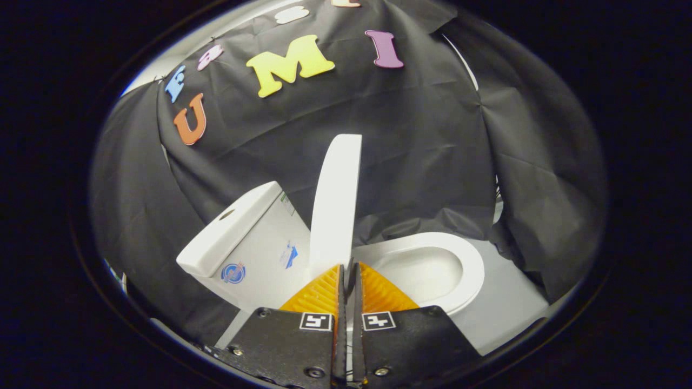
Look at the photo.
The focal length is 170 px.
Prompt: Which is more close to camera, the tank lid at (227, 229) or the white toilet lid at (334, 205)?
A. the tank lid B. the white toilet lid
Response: B

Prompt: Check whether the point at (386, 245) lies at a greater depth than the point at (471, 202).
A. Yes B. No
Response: B

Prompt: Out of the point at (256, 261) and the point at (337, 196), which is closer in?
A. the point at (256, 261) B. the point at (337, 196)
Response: B

